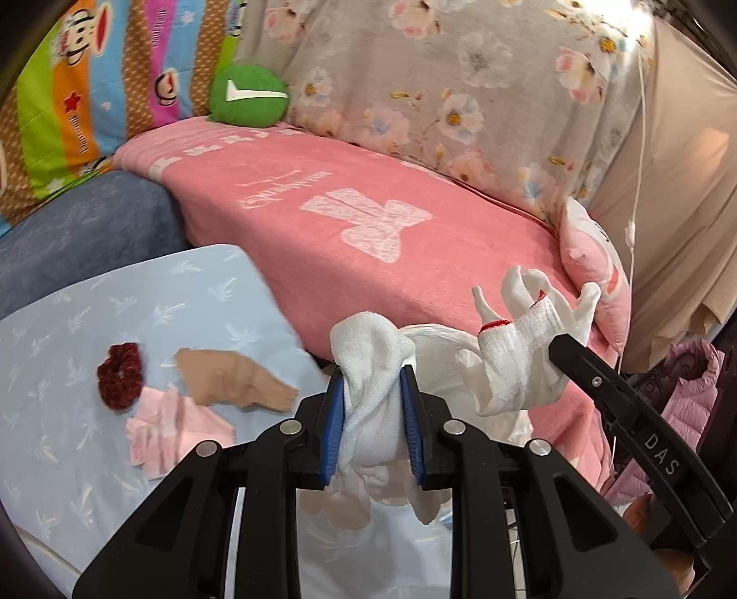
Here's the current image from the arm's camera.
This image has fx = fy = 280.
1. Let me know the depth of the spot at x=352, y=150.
Roughly 908mm
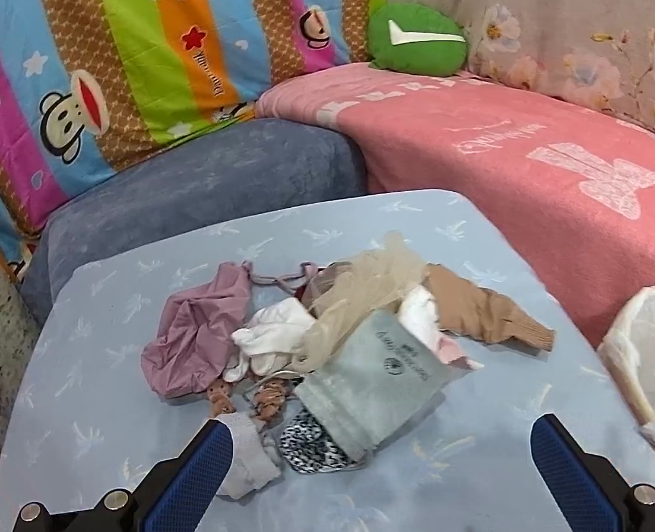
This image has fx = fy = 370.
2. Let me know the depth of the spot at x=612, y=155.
Roughly 542mm
